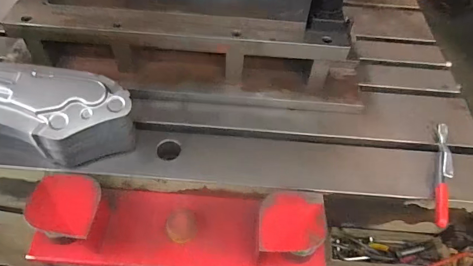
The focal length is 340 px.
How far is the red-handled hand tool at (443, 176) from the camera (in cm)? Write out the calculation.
Edge pixels: (445, 124), (441, 228)
Real size parallel to the image plane ≈ 21.0 cm
Apparent size = √((445 − 441)² + (228 − 124)²) = 104 px
Distance = focal length × real size / apparent size = 340 × 21.0 / 104 = 68.7 cm
